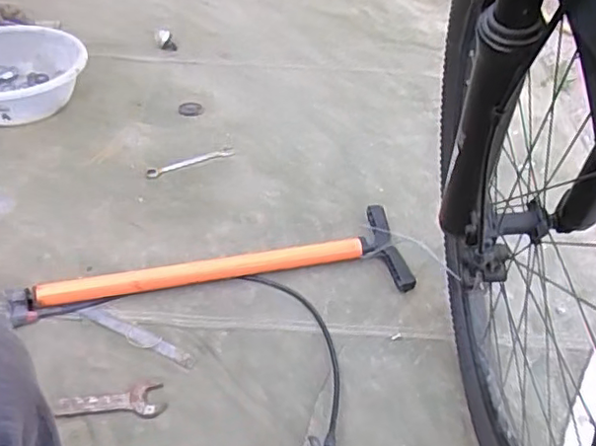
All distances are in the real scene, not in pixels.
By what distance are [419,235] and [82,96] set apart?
855mm

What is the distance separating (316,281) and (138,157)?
0.502m

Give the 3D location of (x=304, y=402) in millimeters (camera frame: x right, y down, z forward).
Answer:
(9, 253, 849)

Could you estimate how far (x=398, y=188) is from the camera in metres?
1.195

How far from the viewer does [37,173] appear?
1.221m

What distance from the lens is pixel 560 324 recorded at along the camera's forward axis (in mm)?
973

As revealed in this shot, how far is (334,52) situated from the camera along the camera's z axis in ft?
5.170

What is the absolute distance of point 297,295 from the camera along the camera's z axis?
0.992 metres

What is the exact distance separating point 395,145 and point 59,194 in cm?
69.7

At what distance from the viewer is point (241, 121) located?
1.366 meters

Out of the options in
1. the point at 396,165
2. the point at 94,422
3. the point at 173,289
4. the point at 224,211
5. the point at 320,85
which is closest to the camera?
the point at 94,422

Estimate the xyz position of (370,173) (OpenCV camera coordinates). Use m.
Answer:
(0.148, -0.101, 1.226)

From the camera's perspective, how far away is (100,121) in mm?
1364

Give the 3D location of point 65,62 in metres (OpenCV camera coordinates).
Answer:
(-0.561, -0.387, 1.453)

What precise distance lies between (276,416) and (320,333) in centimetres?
15.6

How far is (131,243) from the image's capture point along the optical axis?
107.7cm

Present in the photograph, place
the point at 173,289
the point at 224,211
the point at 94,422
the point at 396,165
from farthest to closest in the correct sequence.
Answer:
the point at 396,165, the point at 224,211, the point at 173,289, the point at 94,422

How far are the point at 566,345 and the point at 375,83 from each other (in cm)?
76.2

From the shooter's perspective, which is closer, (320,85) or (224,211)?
(224,211)

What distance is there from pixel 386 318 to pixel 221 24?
1.082m

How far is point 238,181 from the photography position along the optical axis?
47.55 inches

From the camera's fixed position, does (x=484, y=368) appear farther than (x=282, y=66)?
No
